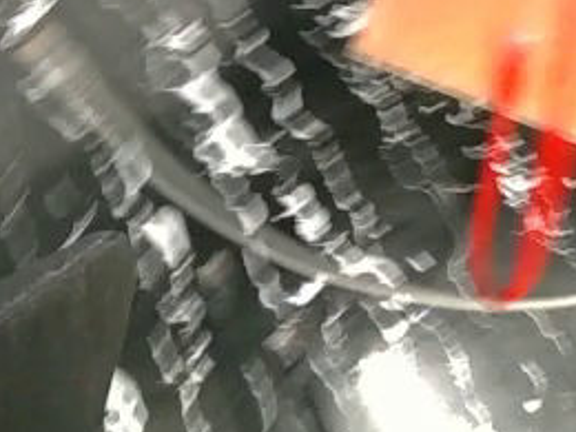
Query: Quick one: depth of the point at x=233, y=100? A rough figure will do.
Result: 471 mm
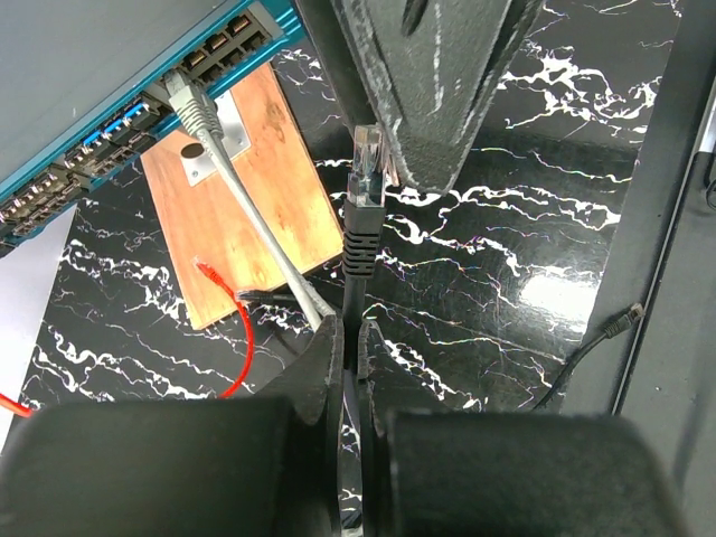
Query: Quick one: depth of the point at x=675, y=367? A rough figure will do.
Result: 366 mm
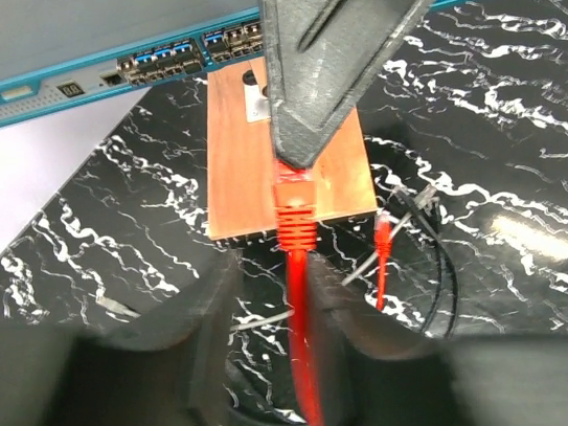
Query: Quick one: depth of the point at x=282, y=155? A rough figure will do.
Result: 130 mm
